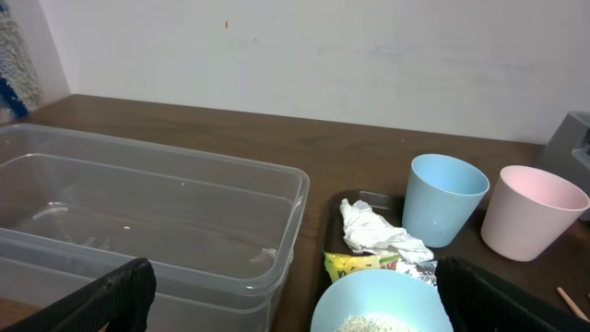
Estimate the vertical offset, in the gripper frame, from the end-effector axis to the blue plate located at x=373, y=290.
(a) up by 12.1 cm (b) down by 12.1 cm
b

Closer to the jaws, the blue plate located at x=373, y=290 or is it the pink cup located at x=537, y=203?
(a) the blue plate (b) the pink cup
a

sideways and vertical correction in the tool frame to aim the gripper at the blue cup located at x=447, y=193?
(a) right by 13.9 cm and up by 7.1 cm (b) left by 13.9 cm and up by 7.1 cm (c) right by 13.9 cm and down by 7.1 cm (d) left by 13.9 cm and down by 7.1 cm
c

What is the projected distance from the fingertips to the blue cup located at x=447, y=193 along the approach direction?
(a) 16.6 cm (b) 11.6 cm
a

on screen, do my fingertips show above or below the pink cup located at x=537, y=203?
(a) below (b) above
a

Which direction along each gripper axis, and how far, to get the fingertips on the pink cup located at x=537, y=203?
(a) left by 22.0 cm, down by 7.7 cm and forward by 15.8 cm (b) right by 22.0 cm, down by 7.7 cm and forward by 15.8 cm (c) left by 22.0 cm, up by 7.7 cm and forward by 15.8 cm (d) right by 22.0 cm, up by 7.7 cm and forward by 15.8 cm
b

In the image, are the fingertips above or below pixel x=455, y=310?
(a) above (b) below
a

